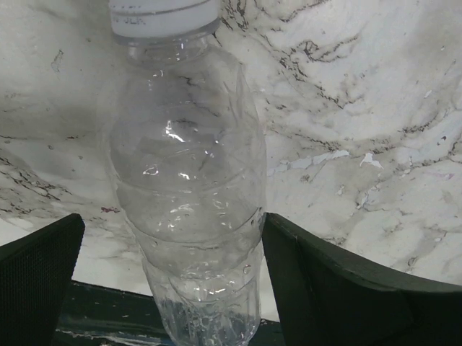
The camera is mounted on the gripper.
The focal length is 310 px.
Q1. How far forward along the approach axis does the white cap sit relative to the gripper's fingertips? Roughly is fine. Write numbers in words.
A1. Four centimetres

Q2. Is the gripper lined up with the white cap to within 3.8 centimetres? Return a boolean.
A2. False

